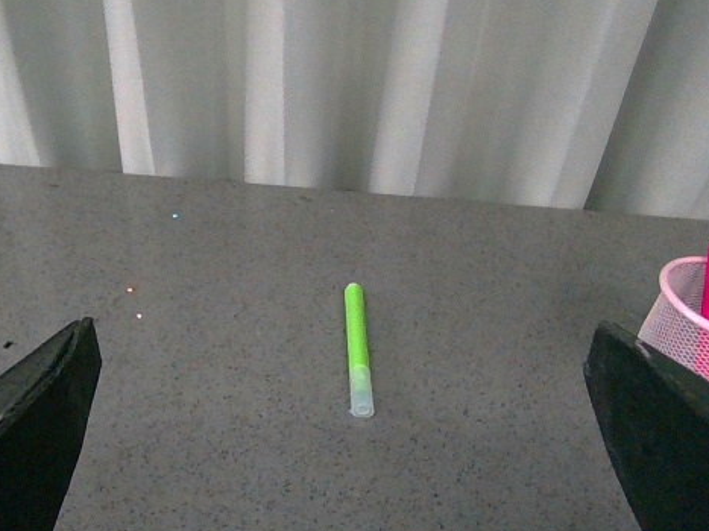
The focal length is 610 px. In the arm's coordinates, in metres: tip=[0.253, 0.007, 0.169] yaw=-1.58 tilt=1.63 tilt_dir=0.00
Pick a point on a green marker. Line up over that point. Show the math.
Green marker: at (357, 348)
Going straight down, the gripper lands: below the picture
Error right in the picture: about 0.054 m
Error up in the picture: about 0.286 m
Picture right, in the arm's axes = (cos(yaw), sin(yaw)) = (cos(-1.58), sin(-1.58)) = (-0.009, -1.000)
Picture up, in the arm's axes = (-sin(yaw), cos(yaw)) = (1.000, -0.009)
Move = error right * picture right + error up * picture up = 0.054 * (-0.009, -1.000) + 0.286 * (1.000, -0.009) = (0.286, -0.057) m
Target = tip + move = (0.253, 0.007) + (0.286, -0.057) = (0.539, -0.050) m
Length of the move = sqrt(0.286^2 + (-0.057)^2) = 0.292 m
Lined up before the move (within 0.02 m)? 0.292 >= 0.02, so no
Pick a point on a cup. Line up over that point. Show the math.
Cup: at (708, 331)
Going straight down, the gripper lands: below the picture
Error right in the picture: about 0.263 m
Error up in the picture: about 0.223 m
Picture right, in the arm's axes = (cos(yaw), sin(yaw)) = (cos(-1.58), sin(-1.58)) = (-0.009, -1.000)
Picture up, in the arm's axes = (-sin(yaw), cos(yaw)) = (1.000, -0.009)
Move = error right * picture right + error up * picture up = 0.263 * (-0.009, -1.000) + 0.223 * (1.000, -0.009) = (0.221, -0.265) m
Target = tip + move = (0.253, 0.007) + (0.221, -0.265) = (0.474, -0.258) m
Length of the move = sqrt(0.221^2 + (-0.265)^2) = 0.345 m
Lined up before the move (within 0.02 m)? 0.345 >= 0.02, so no
